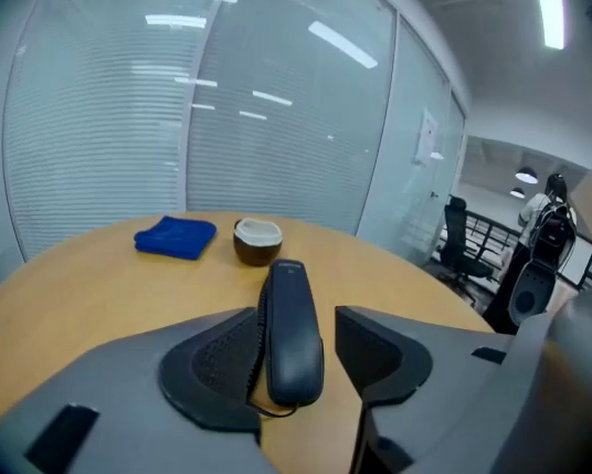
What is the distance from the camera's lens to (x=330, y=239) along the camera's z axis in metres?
0.524

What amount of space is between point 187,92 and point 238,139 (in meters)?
0.274

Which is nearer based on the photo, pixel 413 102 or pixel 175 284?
pixel 175 284

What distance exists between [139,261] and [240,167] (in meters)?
0.533

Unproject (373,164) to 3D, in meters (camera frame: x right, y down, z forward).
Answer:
(0.512, -0.470, 0.976)

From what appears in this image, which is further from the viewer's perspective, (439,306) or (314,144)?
(314,144)

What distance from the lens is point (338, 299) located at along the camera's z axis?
0.898 ft

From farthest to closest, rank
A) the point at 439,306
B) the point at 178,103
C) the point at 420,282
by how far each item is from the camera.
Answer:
the point at 178,103, the point at 420,282, the point at 439,306

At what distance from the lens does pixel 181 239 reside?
30.4 cm

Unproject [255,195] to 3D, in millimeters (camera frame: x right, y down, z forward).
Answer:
(-184, -192, 733)

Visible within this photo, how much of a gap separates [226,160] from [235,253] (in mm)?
464

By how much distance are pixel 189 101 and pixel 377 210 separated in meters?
1.288

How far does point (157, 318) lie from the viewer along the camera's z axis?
167mm

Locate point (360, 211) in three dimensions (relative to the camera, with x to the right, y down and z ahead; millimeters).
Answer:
(447, -172, 1103)

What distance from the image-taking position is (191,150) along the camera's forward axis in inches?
20.87

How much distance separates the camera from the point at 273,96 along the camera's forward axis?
56.3 centimetres

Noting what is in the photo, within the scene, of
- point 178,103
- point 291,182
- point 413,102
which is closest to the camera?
point 178,103

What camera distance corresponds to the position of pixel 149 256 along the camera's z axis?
0.263 m

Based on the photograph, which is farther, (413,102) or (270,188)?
(413,102)

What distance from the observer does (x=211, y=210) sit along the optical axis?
669 millimetres

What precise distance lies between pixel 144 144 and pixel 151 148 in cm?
3.6

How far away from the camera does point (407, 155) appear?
109.4 centimetres

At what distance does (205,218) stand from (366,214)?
102.5cm
